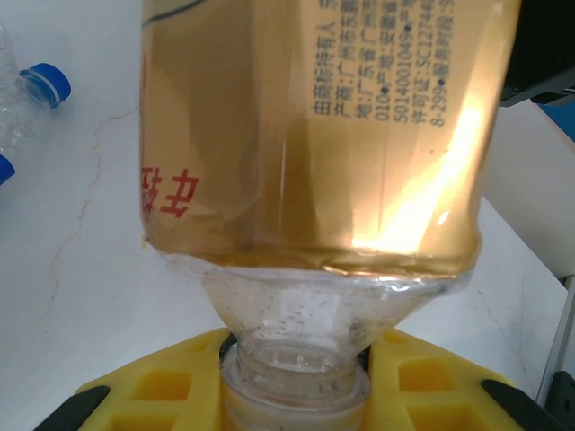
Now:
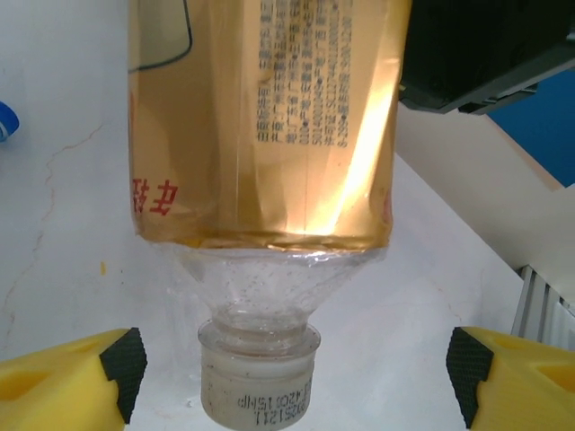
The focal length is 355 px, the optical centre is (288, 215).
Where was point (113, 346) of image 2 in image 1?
on the gripper
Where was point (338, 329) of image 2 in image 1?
hidden
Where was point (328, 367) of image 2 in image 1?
hidden
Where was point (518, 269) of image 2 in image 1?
[562, 278]
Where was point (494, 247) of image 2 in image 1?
[537, 253]
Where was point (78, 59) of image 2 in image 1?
[127, 29]
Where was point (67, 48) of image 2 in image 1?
[117, 17]
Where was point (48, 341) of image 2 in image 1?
[89, 310]
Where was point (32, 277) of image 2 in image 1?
[77, 245]
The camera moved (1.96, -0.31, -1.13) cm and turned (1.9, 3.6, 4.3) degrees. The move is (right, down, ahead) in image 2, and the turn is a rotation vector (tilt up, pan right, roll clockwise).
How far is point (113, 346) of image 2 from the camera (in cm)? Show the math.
Match in image 1: it moves with the camera, so can't triangulate
Estimated depth ≈ 8.1 cm
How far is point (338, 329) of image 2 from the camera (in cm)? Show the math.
Match in image 1: hidden, so can't triangulate
Estimated depth ≈ 34.4 cm
